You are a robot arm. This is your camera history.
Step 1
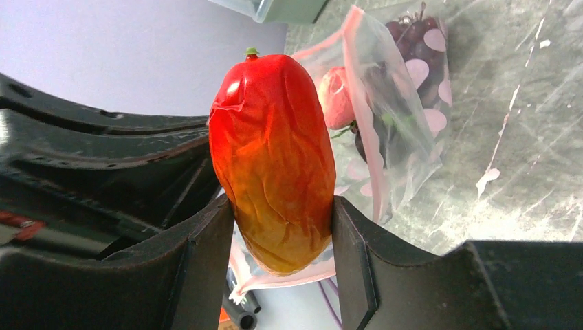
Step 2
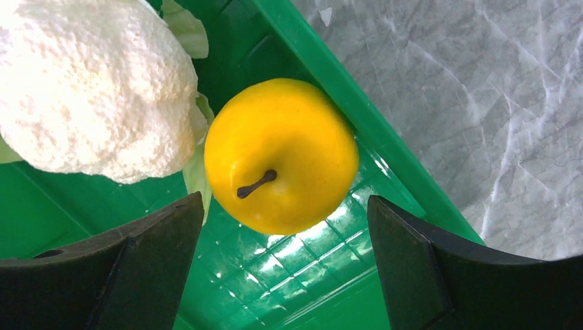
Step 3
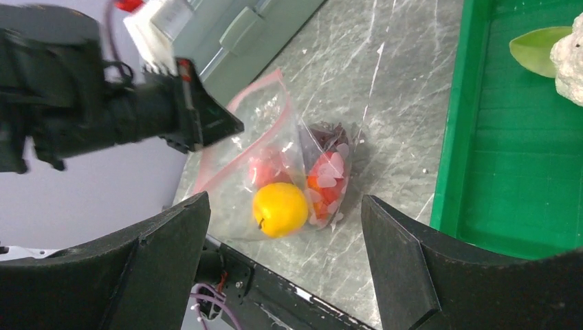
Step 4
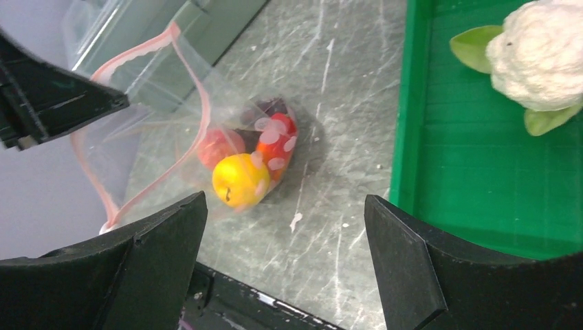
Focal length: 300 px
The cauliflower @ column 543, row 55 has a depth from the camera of 11 inches.
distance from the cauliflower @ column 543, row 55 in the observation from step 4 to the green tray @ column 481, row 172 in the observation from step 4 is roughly 5 inches
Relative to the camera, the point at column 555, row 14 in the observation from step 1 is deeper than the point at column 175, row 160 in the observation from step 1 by 4 inches.
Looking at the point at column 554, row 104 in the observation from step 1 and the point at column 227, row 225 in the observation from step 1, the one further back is the point at column 554, row 104 in the observation from step 1.
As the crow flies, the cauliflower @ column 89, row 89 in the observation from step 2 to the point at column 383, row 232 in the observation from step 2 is 5 inches.
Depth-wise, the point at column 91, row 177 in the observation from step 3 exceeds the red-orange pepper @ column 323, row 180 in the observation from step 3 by 10 inches.
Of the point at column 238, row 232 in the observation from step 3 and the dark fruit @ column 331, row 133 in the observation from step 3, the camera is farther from the point at column 238, row 232 in the observation from step 3.
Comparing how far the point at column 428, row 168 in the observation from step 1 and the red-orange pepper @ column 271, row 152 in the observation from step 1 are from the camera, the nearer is the red-orange pepper @ column 271, row 152 in the observation from step 1.
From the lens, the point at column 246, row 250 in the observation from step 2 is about 9 inches away.
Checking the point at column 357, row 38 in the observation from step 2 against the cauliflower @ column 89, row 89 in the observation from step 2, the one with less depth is the cauliflower @ column 89, row 89 in the observation from step 2.
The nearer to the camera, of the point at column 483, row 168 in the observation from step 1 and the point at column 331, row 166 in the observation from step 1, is the point at column 331, row 166 in the observation from step 1.
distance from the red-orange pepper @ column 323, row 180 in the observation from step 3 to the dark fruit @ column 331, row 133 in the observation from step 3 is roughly 3 inches
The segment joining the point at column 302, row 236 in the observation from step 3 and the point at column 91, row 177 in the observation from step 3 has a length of 20 inches.
